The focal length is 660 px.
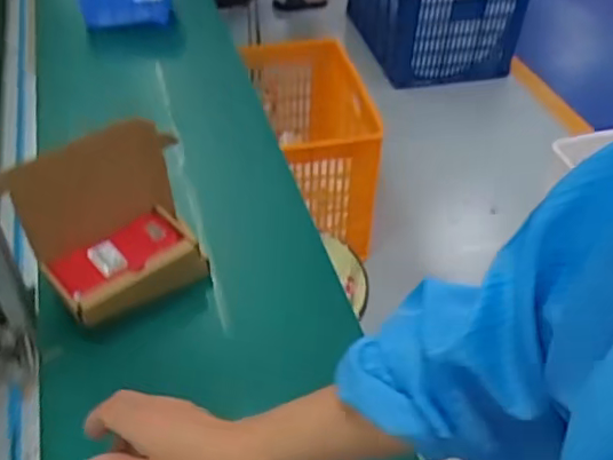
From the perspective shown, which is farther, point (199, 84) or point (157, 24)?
point (157, 24)

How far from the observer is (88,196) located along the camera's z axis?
0.66 m

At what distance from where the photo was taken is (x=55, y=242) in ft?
2.19

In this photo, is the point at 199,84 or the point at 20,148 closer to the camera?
the point at 199,84

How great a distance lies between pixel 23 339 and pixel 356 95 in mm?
1641

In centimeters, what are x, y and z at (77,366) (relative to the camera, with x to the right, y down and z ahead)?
(-22.1, 13.2, 63.8)

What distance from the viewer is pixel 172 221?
695mm

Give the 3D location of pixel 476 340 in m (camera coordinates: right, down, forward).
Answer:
(0.095, 0.062, 0.371)

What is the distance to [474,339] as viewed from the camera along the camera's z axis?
0.37 metres

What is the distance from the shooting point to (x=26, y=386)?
0.60m

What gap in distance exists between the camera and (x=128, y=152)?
659mm

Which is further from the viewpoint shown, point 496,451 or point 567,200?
point 496,451

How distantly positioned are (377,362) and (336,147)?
1291 millimetres

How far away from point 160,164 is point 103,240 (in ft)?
0.32

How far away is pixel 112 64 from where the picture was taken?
1.31 metres

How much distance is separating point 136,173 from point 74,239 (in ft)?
0.30

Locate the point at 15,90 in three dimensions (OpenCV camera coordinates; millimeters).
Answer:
(-538, -257, 1225)

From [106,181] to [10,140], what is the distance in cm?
72.0

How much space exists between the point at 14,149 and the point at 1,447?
2.754 ft

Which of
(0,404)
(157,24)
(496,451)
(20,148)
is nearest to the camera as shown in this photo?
(496,451)

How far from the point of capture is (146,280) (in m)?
0.65

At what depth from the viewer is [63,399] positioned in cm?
61.2

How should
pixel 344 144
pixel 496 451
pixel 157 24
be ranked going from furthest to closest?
pixel 344 144 → pixel 157 24 → pixel 496 451
